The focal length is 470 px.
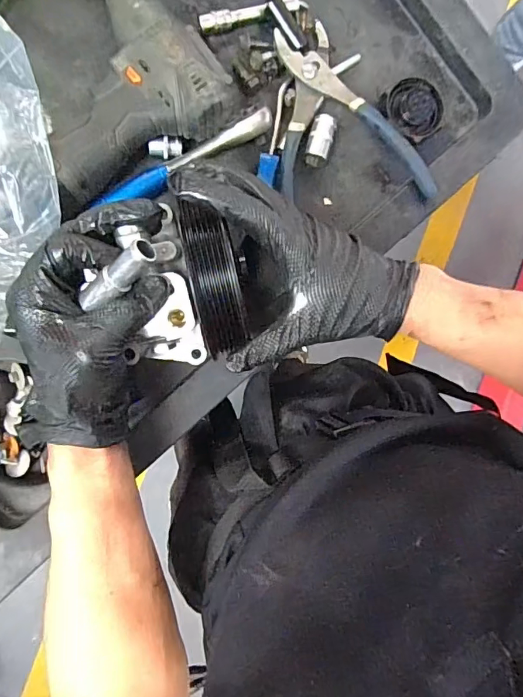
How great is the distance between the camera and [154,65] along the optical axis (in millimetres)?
383

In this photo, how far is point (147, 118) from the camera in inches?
15.12

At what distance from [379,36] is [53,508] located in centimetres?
50.5

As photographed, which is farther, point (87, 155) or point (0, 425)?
point (0, 425)

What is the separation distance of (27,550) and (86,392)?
181 mm

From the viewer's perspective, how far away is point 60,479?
311mm

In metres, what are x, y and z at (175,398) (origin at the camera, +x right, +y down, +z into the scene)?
(-0.076, 0.045, 0.404)

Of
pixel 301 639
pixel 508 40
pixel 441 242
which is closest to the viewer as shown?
pixel 301 639

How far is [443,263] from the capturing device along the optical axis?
1.558m

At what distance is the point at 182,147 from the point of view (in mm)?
416

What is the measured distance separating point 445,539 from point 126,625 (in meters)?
0.218

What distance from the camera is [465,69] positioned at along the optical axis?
47.0cm

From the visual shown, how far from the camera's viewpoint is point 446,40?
466 mm

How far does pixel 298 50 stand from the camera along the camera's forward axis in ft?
1.412

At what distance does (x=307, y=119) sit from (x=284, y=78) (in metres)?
0.048

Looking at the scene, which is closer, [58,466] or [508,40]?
[58,466]

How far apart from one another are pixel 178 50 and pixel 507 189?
1.564 meters

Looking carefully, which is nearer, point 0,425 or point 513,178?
point 0,425

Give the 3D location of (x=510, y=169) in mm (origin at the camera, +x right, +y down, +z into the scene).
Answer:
(831, -594, 1613)

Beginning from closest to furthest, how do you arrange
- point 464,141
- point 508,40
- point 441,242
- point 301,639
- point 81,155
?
1. point 301,639
2. point 81,155
3. point 464,141
4. point 508,40
5. point 441,242

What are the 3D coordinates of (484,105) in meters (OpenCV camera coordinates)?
(0.216, -0.236, 0.473)

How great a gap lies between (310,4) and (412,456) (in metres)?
0.423

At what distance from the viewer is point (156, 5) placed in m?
0.384
